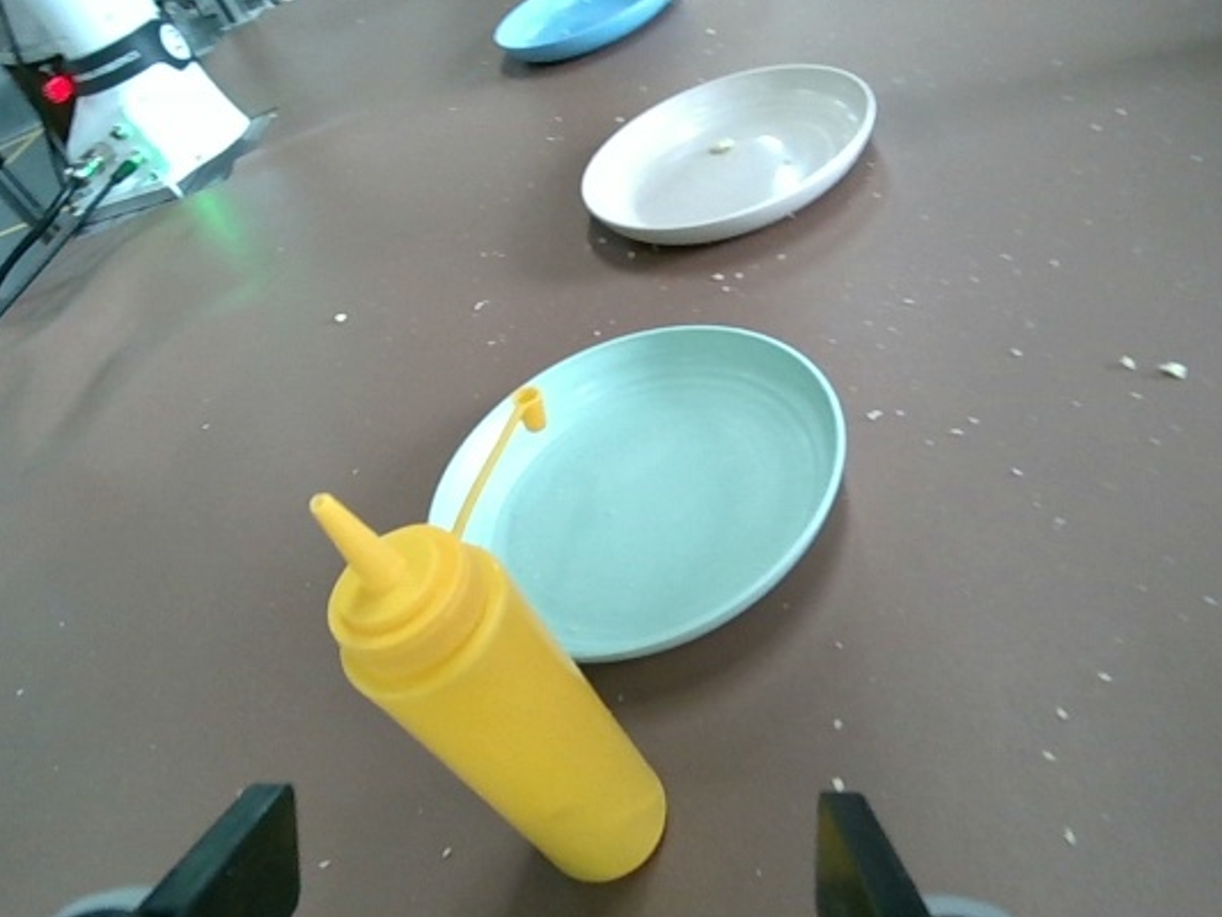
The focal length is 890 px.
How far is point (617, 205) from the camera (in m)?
0.60
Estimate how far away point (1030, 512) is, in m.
0.35
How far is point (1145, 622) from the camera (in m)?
0.30
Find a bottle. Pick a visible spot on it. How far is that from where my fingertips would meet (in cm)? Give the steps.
Where the fingertips would meet: at (566, 810), depth ≈ 16.4 cm
Bottle: at (487, 702), depth ≈ 22.9 cm
Ahead = object depth − fingertip depth = 22.9 − 16.4 = 6.5 cm
Right of the fingertips ≈ -2.5 cm
Down from the fingertips ≈ -0.4 cm
Straight-line distance = √(ahead² + right² + down²) = √(6.5² + (-2.5)² + (-0.4)²) = 7.0 cm
